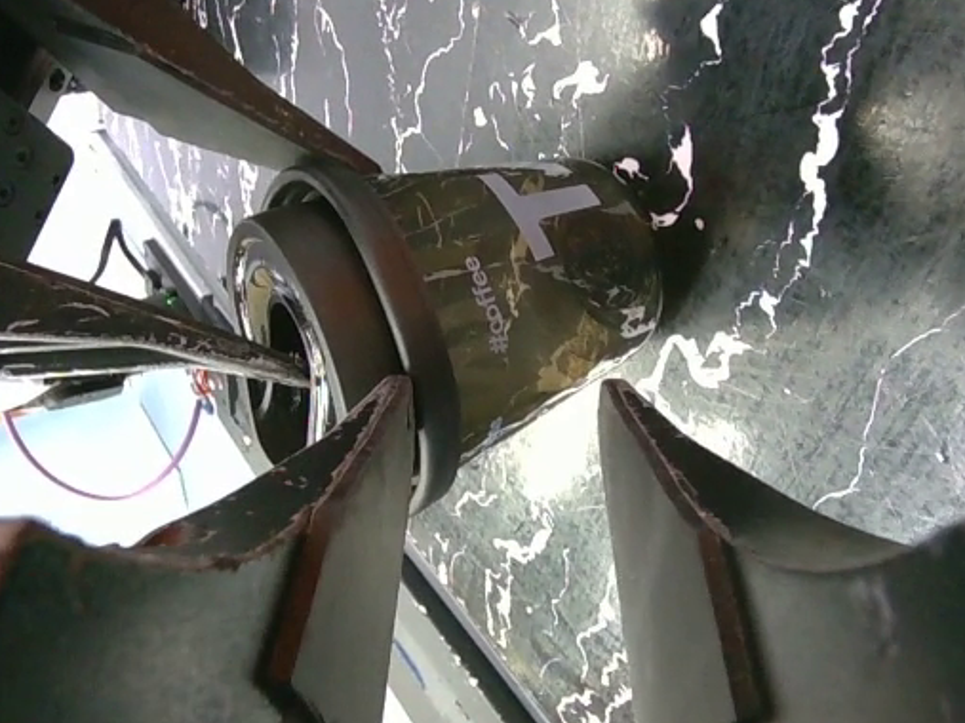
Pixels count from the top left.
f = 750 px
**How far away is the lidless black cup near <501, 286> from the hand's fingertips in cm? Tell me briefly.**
About 2.8 centimeters straight-line.

